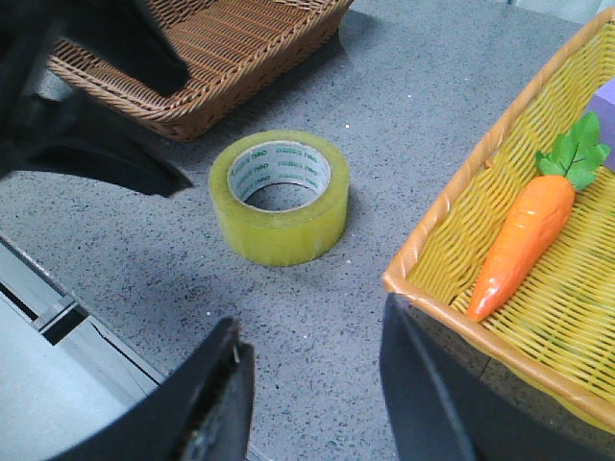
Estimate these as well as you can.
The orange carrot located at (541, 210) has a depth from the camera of 0.345 m.
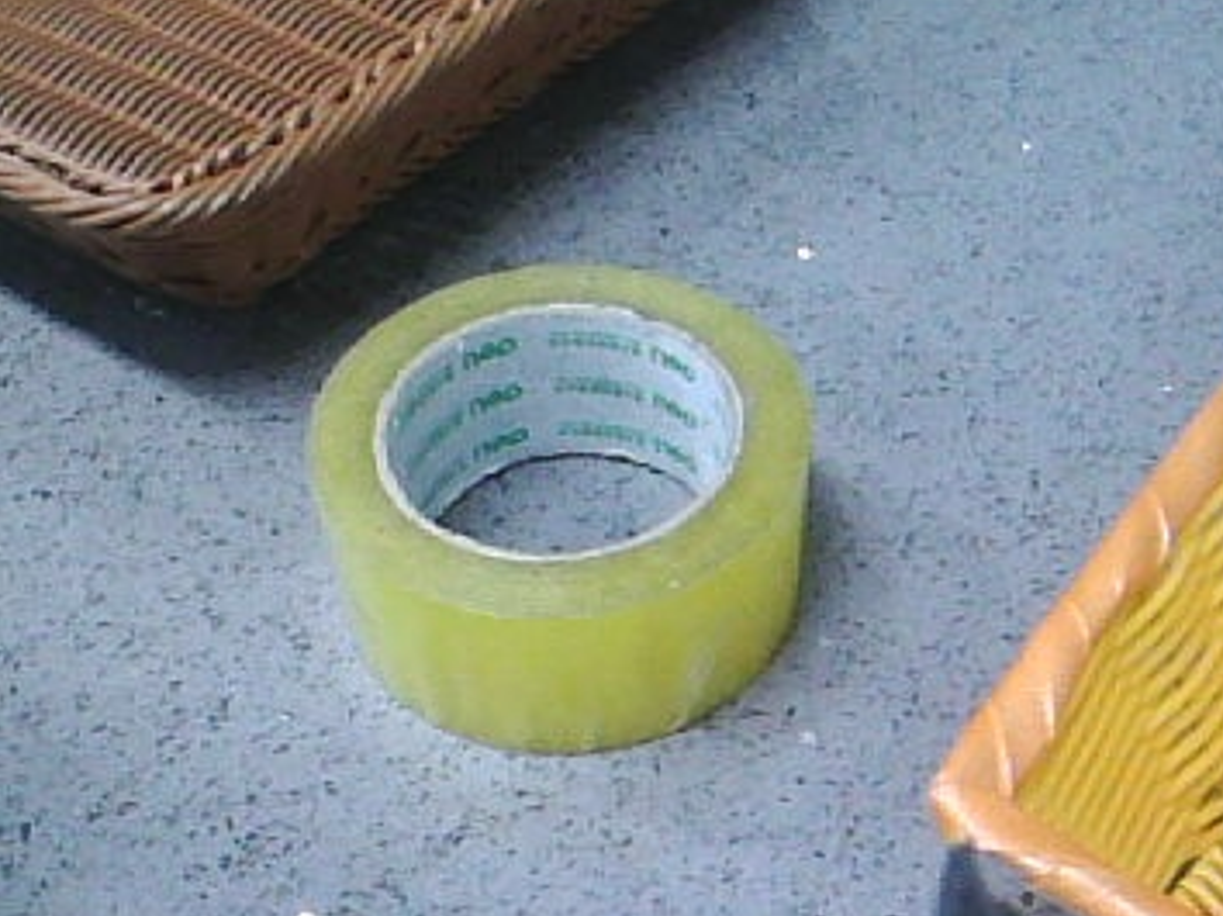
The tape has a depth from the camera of 0.348 m.
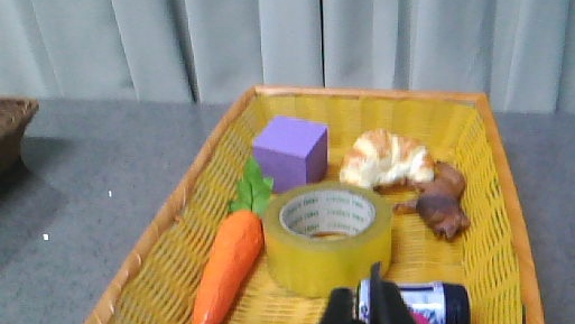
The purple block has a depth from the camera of 0.547 m.
